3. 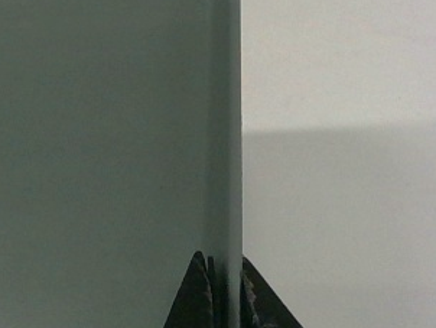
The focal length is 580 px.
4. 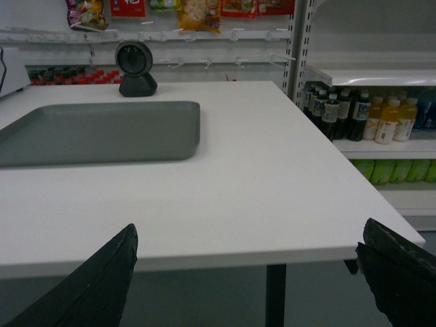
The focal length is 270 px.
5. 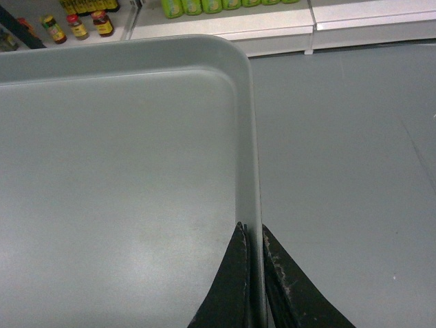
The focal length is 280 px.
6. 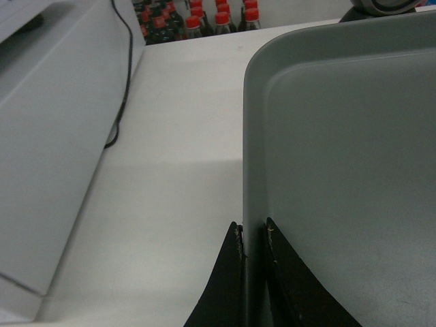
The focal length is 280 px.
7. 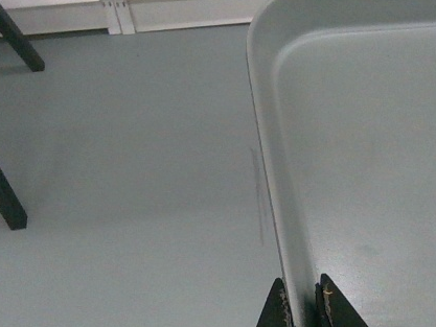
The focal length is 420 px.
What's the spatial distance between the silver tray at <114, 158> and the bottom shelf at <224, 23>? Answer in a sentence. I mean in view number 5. I get 138.7 centimetres.
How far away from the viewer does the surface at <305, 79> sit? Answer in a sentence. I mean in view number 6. It's 14.5 centimetres away.
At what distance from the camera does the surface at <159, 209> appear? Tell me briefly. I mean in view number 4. 31.7 centimetres.
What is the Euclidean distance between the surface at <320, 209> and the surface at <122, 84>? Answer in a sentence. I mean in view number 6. I'd say 36.3 centimetres.
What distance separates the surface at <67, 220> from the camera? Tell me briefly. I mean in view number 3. Maybe 11.7 centimetres.
